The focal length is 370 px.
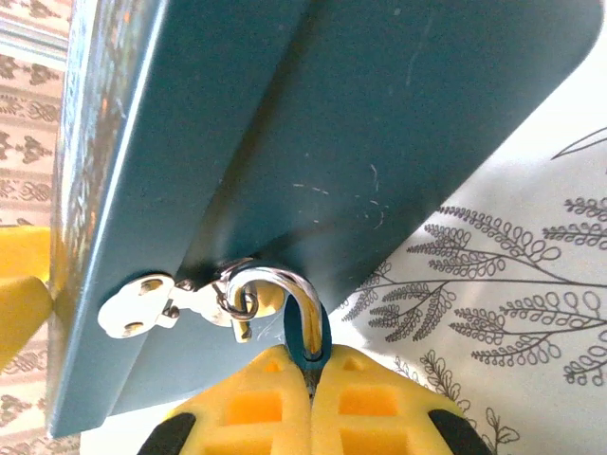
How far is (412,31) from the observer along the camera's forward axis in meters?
0.052

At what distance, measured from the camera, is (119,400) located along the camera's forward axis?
0.115 metres

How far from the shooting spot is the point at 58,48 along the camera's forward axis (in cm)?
63.7

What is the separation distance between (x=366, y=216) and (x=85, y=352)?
69 mm

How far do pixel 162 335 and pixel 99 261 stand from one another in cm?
4.2

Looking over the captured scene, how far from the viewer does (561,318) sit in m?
0.071

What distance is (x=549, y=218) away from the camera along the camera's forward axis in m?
0.073

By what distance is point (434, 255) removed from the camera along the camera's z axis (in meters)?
0.094

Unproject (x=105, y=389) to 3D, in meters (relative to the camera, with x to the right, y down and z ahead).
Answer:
(-0.055, 0.044, 0.100)

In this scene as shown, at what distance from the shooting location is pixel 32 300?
125mm

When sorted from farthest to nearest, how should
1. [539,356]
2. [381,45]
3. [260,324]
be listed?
[260,324] > [539,356] > [381,45]

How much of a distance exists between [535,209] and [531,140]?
0.57 inches

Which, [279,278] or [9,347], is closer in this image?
[279,278]

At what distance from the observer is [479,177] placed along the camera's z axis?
86mm

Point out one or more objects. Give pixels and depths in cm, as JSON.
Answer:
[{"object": "chrome shackle", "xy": [287, 284], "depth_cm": 7.9}, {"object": "Starry Night box", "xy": [332, 123], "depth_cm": 5.9}, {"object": "padlock", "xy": [314, 341], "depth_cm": 8.5}]

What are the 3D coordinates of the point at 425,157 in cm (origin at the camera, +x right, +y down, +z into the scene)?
(2.4, -1.4, 7.5)

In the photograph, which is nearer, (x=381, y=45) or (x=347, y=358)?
(x=381, y=45)
